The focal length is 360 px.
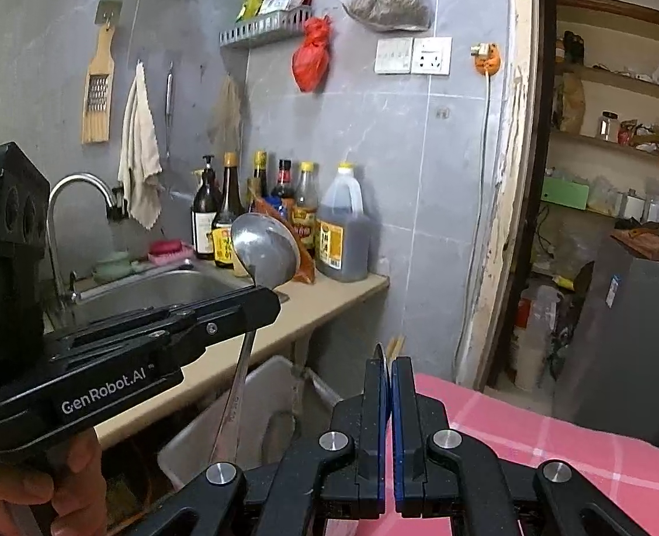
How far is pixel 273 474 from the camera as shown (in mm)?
72

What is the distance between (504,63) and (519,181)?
24.1 cm

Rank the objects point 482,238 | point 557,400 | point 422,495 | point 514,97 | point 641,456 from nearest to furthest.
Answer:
point 422,495 < point 641,456 < point 514,97 < point 482,238 < point 557,400

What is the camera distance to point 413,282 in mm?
783

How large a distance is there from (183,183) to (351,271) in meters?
0.524

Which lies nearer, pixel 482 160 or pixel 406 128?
pixel 482 160

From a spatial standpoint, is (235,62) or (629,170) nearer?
(235,62)

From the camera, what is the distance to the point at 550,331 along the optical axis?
139.2 cm

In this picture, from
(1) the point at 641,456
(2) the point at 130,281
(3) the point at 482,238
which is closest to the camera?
(1) the point at 641,456

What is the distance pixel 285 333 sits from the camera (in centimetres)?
57.1

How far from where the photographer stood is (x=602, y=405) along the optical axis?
87.1 centimetres

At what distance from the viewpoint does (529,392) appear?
1.471 meters

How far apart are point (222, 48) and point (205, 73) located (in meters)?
0.096

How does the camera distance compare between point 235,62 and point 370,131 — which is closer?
point 370,131

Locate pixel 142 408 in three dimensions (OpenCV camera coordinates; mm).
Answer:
(-233, 165, 372)

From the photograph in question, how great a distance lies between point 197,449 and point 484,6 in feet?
2.648

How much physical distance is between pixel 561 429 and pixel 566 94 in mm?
1782

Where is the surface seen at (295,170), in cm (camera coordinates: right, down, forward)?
(-9.1, -24.6, 89.3)

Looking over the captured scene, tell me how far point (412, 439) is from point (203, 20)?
1063mm

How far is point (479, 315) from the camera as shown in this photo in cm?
71.9

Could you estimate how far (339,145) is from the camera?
0.814 meters

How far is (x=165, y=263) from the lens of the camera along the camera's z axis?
839mm

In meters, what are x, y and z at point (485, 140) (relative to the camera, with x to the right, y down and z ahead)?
(0.293, -0.250, 0.616)
